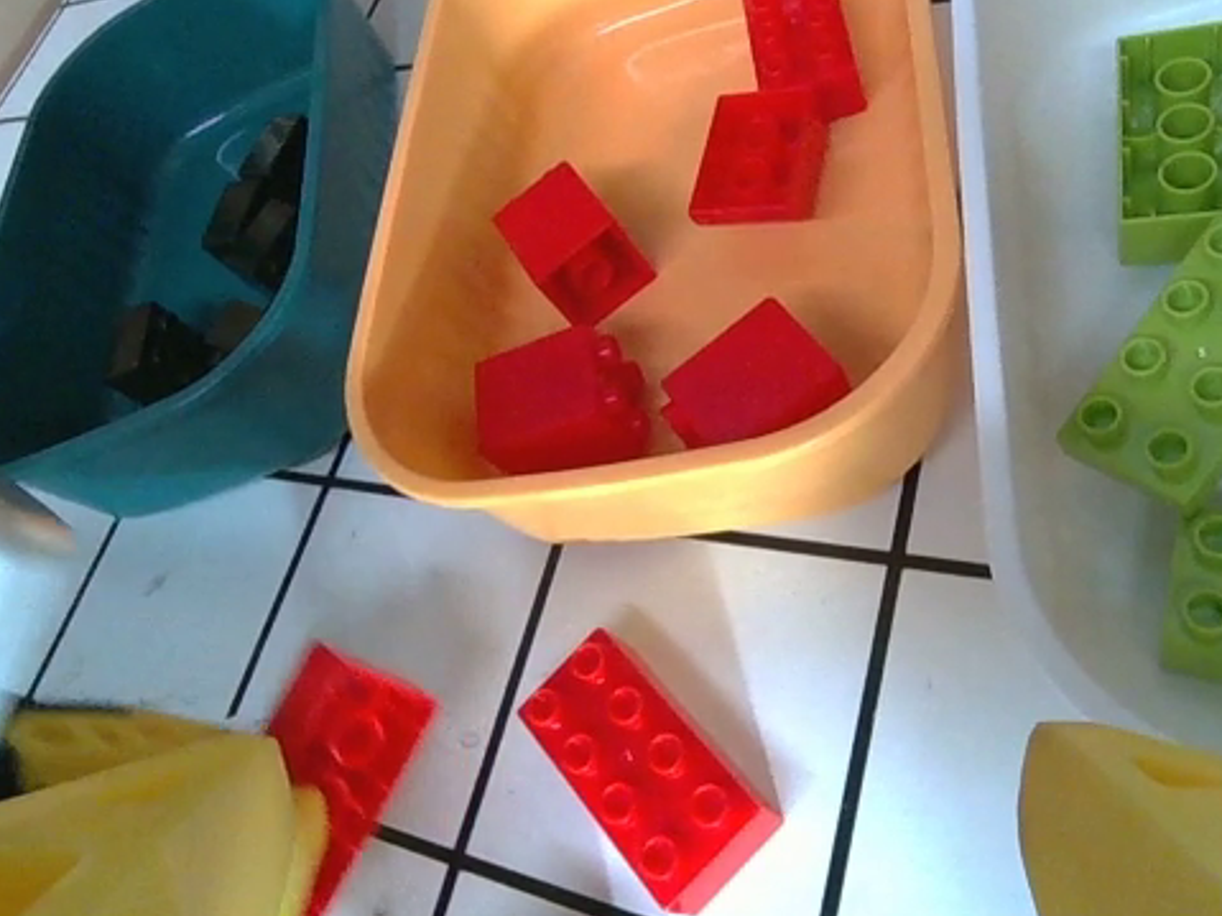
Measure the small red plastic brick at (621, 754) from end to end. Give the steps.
True size ≈ 6.4 cm
Edges: (551, 679), (732, 873)
Size in the image = √((732 - 551)² + (873 - 679)²) = 265 px
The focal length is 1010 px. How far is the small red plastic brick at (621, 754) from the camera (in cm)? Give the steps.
Distance from the camera = focal length · true size / size in the image = 1010 · 6.4 / 265 = 24.4 cm
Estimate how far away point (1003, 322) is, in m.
0.215
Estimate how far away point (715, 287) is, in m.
0.317
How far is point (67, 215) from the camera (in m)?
0.433
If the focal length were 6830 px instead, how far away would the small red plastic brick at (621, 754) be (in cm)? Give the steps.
Distance from the camera = focal length · true size / size in the image = 6830 · 6.4 / 265 = 165.0 cm
